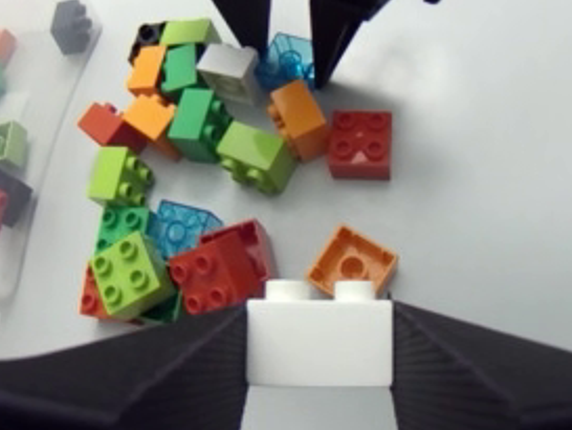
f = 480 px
Question: Compare the depth of the white brick @ 319,345 and pixel 514,235. Which is farther?
Answer: pixel 514,235

Question: What's the z-distance of pixel 512,103 from the camera? I need it in centimetres.
Answer: 24.5 centimetres

Question: How far do you reckon pixel 151,152 is from the white brick @ 319,345? I need it in centimetres.
Answer: 21.9 centimetres

Question: Roughly how far is pixel 183,235 from pixel 407,38 in the actual scene? I need it in centimetres.
Answer: 17.8 centimetres

Question: Tell me how far into the scene pixel 151,152 sits, measured from the camera. I need it in centimetres.
Answer: 28.7 centimetres

Question: How far apart are pixel 348,319 and pixel 480,210 in real space, point to point? I need it in centimetres.
Answer: 15.8 centimetres

Question: Can you tell me whether pixel 407,38 or pixel 480,210 is closer to the camera?
Answer: pixel 480,210

